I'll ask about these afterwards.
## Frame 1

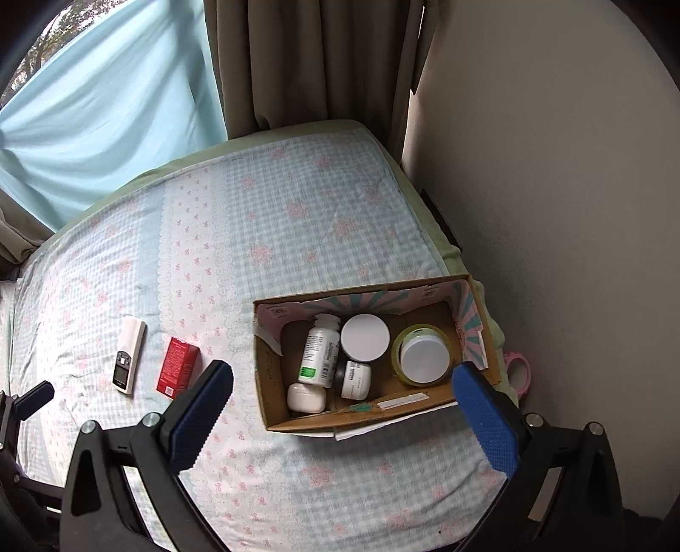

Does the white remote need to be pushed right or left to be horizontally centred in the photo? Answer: right
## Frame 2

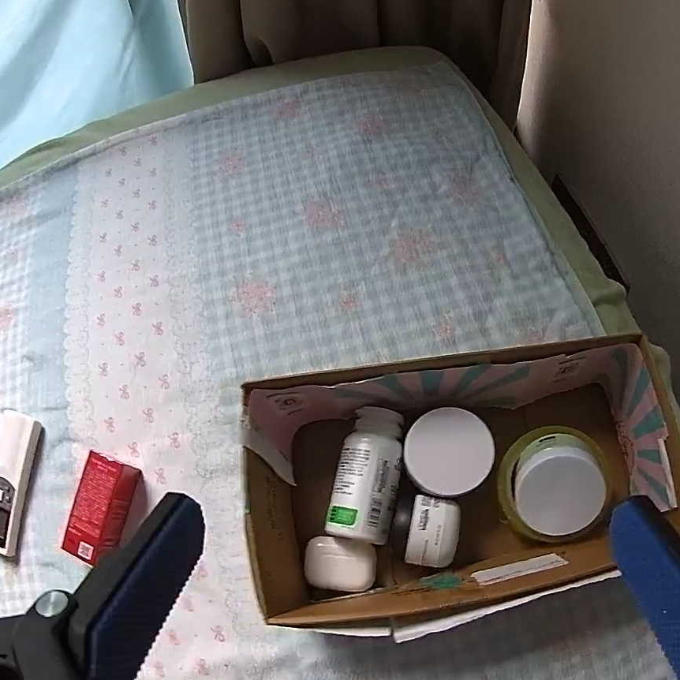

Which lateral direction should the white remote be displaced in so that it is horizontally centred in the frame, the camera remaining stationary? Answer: right
